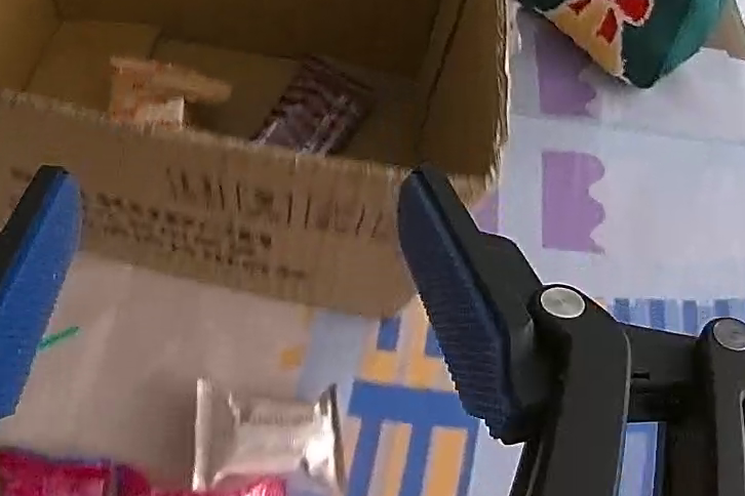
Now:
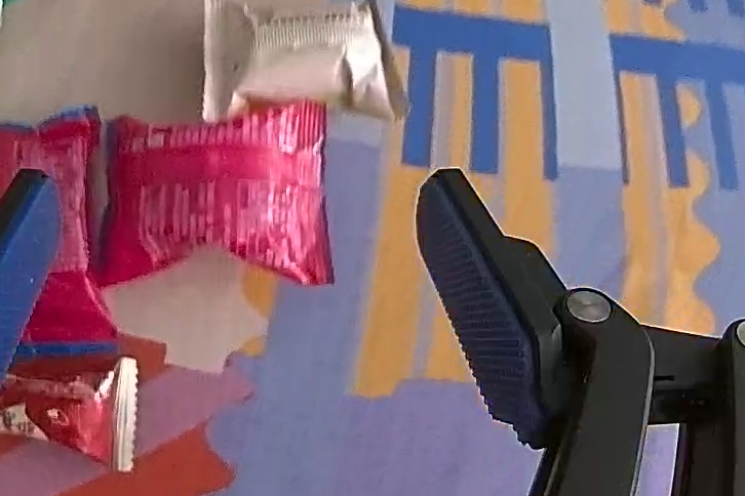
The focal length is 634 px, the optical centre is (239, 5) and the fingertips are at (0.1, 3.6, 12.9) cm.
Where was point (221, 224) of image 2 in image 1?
out of view
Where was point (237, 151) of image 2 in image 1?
out of view
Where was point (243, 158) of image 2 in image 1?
out of view
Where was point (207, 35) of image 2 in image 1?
[199, 419]
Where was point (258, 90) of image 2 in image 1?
[235, 471]
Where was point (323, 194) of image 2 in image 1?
out of view
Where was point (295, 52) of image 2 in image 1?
[266, 450]
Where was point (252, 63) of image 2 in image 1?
[233, 454]
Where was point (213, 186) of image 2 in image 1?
out of view
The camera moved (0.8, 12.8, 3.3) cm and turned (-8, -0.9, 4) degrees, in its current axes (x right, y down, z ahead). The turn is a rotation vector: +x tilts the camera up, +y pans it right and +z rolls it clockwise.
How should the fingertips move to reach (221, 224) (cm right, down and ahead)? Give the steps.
In image 1: out of view, so can't triangulate
Depth by eye ≈ 16.3 cm
Right of the camera ≈ -0.5 cm
Down from the camera ≈ 5.9 cm
From the fingertips = (right, down, depth) - fingertips = (-0.5, 5.9, 16.3) - (0.1, 3.6, 12.9) = (-0.6, 2.3, 3.4) cm
Would closing now pinch that exact spot? no
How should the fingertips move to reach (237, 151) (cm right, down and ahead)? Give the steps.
In image 1: out of view, so can't triangulate
Depth by eye ≈ 17.4 cm
Right of the camera = (x - centre x) × depth / focal length = (237 - 239) × 17.4 / 634 = -0.1 cm
Down from the camera = (y - centre y) × depth / focal length = (151 - 5) × 17.4 / 634 = 4.0 cm
From the fingertips = (right, down, depth) - fingertips = (-0.1, 4.0, 17.4) - (0.1, 3.6, 12.9) = (-0.2, 0.4, 4.5) cm
Would closing now pinch that exact spot? no
